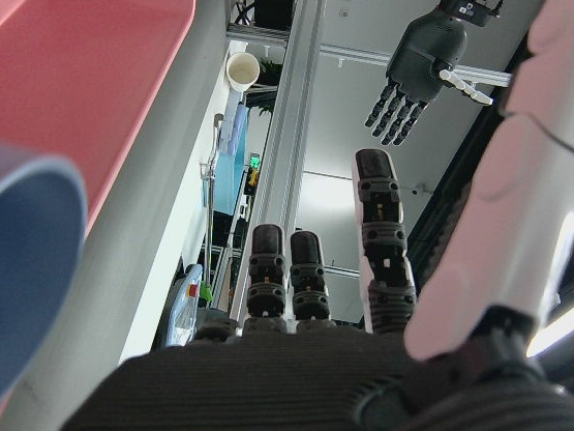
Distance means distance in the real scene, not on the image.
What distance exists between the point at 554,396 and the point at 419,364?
0.069 feet

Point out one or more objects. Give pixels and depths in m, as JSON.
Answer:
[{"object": "box wall", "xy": [80, 60], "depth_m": 0.319}]

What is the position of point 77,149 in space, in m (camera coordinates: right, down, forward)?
(-0.123, -0.039, 0.279)

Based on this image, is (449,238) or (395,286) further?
(395,286)

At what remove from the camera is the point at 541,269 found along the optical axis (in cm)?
8.3

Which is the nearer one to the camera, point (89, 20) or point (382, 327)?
point (382, 327)

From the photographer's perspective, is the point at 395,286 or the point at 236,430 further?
the point at 395,286

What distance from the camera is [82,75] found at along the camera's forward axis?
1.024ft

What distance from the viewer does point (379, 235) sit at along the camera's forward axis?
7.86 inches

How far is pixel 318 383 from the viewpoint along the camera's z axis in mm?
91

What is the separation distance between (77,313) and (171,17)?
0.30 meters

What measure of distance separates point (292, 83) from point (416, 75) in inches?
7.91

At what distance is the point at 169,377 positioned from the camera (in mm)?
94

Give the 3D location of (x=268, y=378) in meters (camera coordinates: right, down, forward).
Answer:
(-0.004, 0.031, 0.093)

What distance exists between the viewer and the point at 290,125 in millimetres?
702

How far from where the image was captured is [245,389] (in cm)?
9.0

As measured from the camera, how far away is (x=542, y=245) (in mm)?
84

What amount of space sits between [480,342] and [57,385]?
475mm
